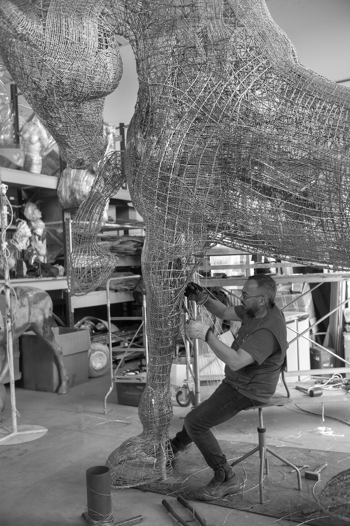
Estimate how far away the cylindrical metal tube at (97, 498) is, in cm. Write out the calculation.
Edges: (97, 465), (100, 524)
True size ≈ 25.4 cm
Size in pixels = √((100 − 97)² + (524 − 465)²) = 59 px
Focal length ≈ 470 px
Distance = focal length × true size / size in pixels = 470 × 25.4 / 59 = 202.3 cm
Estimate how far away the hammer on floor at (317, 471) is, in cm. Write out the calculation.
Edges: (304, 475), (327, 465)
True size ≈ 13.4 cm
Size in pixels = √((327 − 304)² + (475 − 465)²) = 25 px
Distance = focal length × true size / size in pixels = 470 × 13.4 / 25 = 251.9 cm
